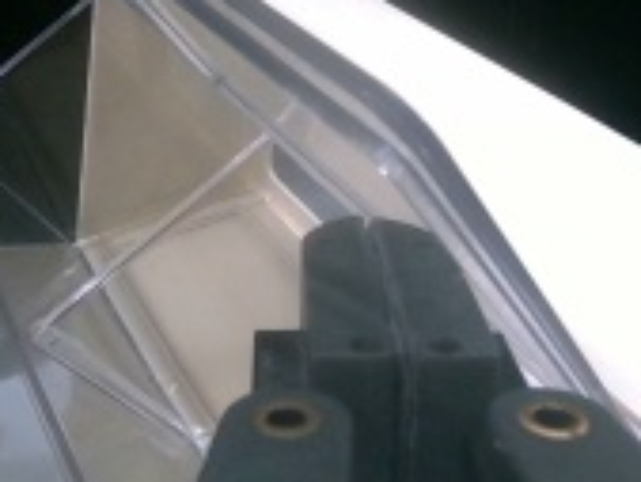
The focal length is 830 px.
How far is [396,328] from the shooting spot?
87mm

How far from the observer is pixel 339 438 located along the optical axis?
6.8 centimetres

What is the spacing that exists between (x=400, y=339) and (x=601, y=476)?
2.6 cm

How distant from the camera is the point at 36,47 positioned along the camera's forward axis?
0.30 metres

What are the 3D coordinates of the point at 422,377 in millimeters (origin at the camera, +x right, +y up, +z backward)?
(10, -13, -81)

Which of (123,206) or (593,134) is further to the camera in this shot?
(123,206)

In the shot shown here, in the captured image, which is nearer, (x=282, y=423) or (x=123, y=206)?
(x=282, y=423)

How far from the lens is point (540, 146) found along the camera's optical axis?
193 millimetres

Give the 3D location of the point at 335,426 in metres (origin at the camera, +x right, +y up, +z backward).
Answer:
(0.001, -0.016, -0.070)

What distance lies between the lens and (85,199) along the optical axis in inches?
14.14

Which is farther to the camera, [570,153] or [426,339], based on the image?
[570,153]

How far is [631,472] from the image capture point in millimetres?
65

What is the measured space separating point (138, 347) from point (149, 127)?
9.9cm

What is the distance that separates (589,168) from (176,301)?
0.627 feet

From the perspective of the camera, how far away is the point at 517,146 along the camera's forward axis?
0.19 m

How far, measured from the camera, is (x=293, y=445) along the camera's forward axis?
0.220 ft

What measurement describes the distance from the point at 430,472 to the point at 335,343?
1.6cm

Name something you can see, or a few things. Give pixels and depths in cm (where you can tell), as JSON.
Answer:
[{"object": "lid", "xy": [252, 47]}, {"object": "box", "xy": [100, 256], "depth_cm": 36.1}]
